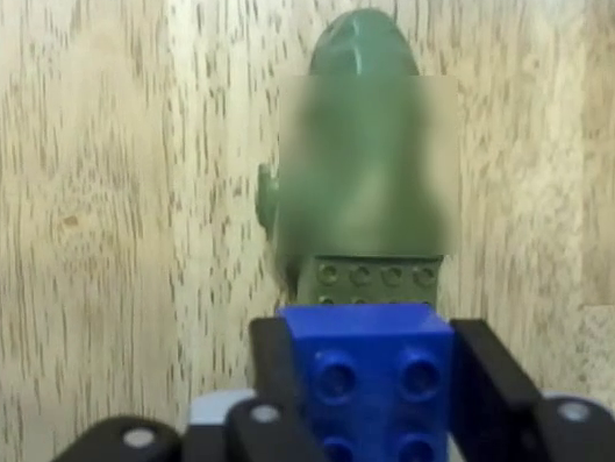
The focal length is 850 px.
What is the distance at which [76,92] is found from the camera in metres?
0.247

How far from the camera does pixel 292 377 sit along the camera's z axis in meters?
0.140

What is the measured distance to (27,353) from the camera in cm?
24.5

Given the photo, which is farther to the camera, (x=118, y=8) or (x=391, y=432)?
(x=118, y=8)

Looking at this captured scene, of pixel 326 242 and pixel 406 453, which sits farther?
pixel 326 242

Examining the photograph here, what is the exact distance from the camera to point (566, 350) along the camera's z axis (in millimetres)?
278

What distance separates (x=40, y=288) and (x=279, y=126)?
0.086 metres

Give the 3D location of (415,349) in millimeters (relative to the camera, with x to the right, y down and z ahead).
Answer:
(20, 22, 163)

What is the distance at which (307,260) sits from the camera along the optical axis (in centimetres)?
21.4

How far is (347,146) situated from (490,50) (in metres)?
0.084

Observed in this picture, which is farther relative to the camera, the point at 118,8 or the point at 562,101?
the point at 562,101

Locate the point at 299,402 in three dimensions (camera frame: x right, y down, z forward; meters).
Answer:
(-0.001, 0.027, 0.133)

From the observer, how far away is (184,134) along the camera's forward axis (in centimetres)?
25.4

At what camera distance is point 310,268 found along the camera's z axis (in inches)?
8.26

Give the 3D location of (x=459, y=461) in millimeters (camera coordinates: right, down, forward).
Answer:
(47, 73, 271)

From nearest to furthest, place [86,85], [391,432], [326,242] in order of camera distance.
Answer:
1. [391,432]
2. [326,242]
3. [86,85]

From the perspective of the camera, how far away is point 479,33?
271mm

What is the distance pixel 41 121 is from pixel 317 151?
87 mm

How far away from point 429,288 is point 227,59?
94 millimetres

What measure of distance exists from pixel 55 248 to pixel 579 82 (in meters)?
0.169

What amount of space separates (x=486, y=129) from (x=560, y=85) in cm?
2.7

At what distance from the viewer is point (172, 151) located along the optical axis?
0.253 metres

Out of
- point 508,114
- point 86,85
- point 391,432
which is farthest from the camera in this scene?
point 508,114
